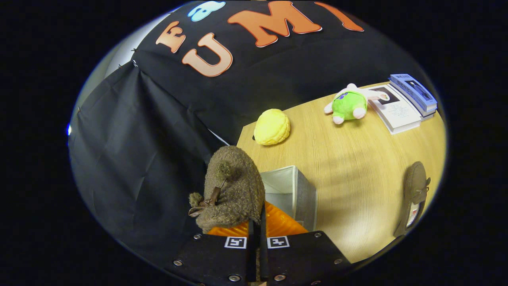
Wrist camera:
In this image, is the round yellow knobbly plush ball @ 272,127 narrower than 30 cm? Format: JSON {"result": true}
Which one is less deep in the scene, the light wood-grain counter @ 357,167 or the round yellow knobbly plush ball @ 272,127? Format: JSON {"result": "light wood-grain counter"}
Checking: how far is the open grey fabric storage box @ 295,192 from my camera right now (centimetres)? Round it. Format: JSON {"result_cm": 19}
